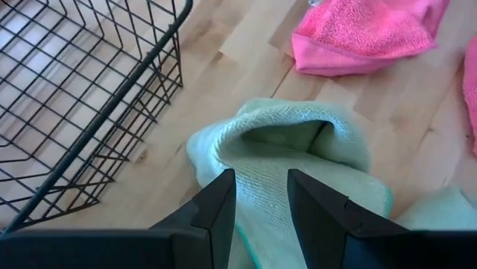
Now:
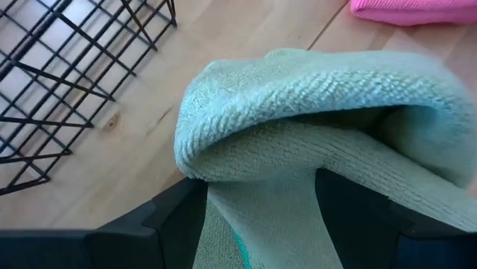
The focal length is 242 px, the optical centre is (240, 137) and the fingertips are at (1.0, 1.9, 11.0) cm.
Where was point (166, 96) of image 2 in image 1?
[179, 135]
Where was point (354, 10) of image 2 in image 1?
[298, 69]
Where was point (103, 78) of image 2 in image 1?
[134, 126]
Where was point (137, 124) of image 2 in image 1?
[160, 156]
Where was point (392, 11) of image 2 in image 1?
[321, 69]
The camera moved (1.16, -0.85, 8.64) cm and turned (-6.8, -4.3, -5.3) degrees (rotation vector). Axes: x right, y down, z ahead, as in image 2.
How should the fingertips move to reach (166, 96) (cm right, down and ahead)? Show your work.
Same point in image 1: (179, 135)
Lens distortion: small
Without the rotation = (179, 135) rotated by (6.8, 4.3, 5.3) degrees = (199, 102)
Shift in x = 199 - 166 = 33 px
Pixels from centre = 199 - 240 = -41 px
Depth = (focal length × move right - pixels from centre × move ahead) / shift = (242 × 1.16 - (-41) × 8.64) / 33 = (280.72 - (-354.24)) / 33 = 634.96 / 33 = 19.2 cm
Right of the camera = (x - centre x) × depth / focal length = (166 - 240) × 19.2 / 242 = -5.9 cm
Down from the camera = (y - centre y) × depth / focal length = (96 - 137) × 19.2 / 242 = -3.3 cm
Offset = (right, down, depth) - fingertips = (-5.9, -3.3, 19.2) - (1.0, 1.9, 11.0) = (-6.9, -5.2, 8.2) cm
Would the fingertips close on that exact spot? no
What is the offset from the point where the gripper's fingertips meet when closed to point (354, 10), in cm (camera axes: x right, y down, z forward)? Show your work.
Same point in image 1: (298, 69)
Lens distortion: small
Without the rotation = (298, 69) rotated by (6.8, 4.3, 5.3) degrees = (328, 42)
Shift in y = 42 - 10 = 32 px
Pixels from centre = 42 - 137 = -95 px
Depth = (focal length × move down - pixels from centre × move ahead) / shift = (242 × (-0.85) - (-95) × 8.64) / 32 = (-205.7 - (-820.8)) / 32 = 615.1 / 32 = 19.2 cm
Right of the camera = (x - centre x) × depth / focal length = (354 - 240) × 19.2 / 242 = 9.0 cm
Down from the camera = (y - centre y) × depth / focal length = (10 - 137) × 19.2 / 242 = -10.1 cm
Offset = (right, down, depth) - fingertips = (9.0, -10.1, 19.2) - (1.0, 1.9, 11.0) = (8.0, -12.0, 8.2) cm
Would the fingertips close on that exact spot? no
